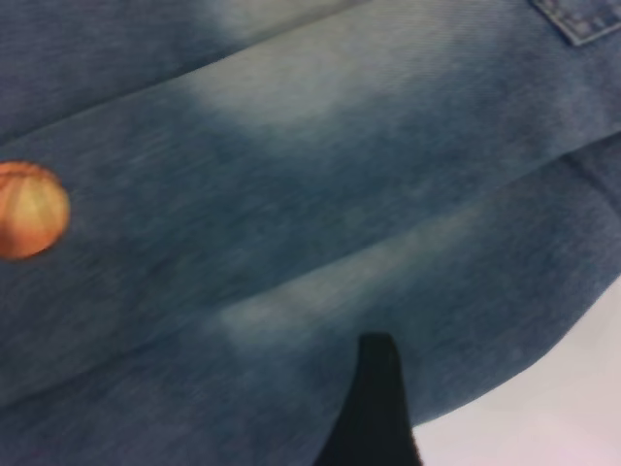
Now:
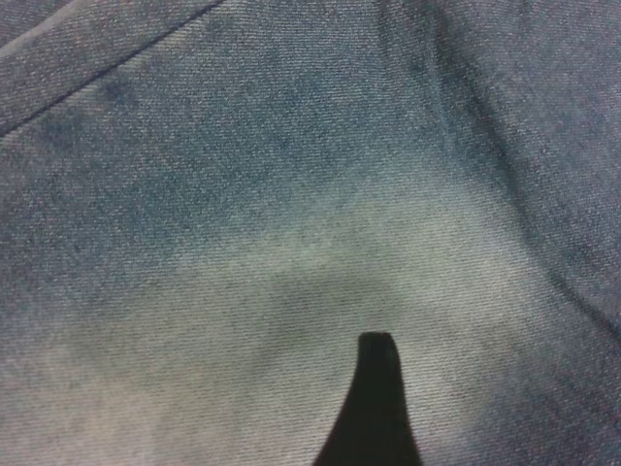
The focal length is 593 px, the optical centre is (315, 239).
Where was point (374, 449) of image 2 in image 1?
on the gripper
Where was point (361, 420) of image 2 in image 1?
on the gripper
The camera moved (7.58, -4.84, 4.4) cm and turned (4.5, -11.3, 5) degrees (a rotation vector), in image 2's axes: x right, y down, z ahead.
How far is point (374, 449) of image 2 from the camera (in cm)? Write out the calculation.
Same point in image 1: it moves with the camera, so can't triangulate
Estimated depth ≈ 8.4 cm
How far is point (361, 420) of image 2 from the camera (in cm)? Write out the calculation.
Same point in image 1: it moves with the camera, so can't triangulate
Estimated depth ≈ 9.2 cm
